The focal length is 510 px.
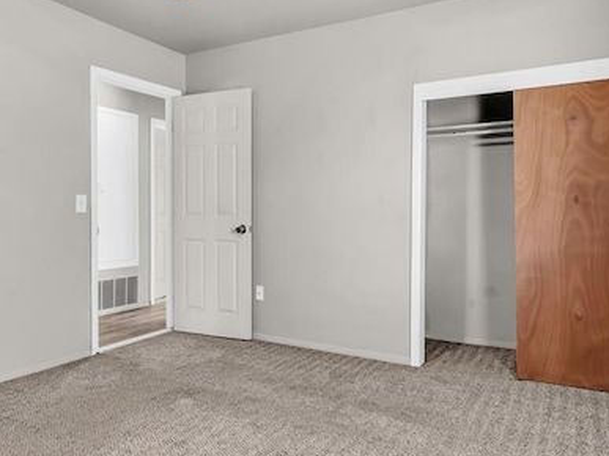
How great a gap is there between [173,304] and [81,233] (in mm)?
1174

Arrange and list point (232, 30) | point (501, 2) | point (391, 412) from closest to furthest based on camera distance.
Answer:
1. point (391, 412)
2. point (501, 2)
3. point (232, 30)

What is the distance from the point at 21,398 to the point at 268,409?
1.40 meters

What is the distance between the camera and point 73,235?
3.60 m

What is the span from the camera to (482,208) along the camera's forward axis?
13.4 feet

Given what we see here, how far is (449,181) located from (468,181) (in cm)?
16

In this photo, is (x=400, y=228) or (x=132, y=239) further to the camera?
(x=132, y=239)

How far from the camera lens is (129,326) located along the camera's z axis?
15.6 feet

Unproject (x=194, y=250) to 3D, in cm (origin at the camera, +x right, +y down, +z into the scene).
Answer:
(-95, 20, 444)

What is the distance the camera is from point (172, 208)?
14.9 ft

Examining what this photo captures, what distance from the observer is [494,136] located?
13.1ft

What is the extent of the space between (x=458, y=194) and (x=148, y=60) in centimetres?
277

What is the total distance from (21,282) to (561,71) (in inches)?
141

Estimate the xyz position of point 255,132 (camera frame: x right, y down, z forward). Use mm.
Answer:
(-400, -785, 4210)

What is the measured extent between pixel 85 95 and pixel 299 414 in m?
2.65

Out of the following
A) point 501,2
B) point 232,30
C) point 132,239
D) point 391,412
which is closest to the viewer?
point 391,412

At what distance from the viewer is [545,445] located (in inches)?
88.9

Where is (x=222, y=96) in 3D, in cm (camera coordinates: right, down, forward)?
(-68, -109, 424)

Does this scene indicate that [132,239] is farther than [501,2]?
Yes

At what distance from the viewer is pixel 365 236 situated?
3.72 meters

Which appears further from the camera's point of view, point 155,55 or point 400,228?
point 155,55

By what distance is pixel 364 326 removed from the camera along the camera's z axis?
3740 millimetres

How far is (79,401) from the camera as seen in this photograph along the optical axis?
2.83m
